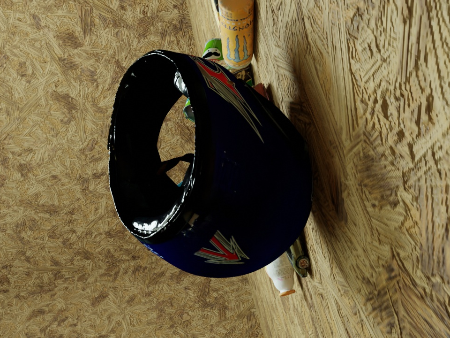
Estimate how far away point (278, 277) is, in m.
0.874
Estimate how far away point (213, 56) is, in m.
1.002
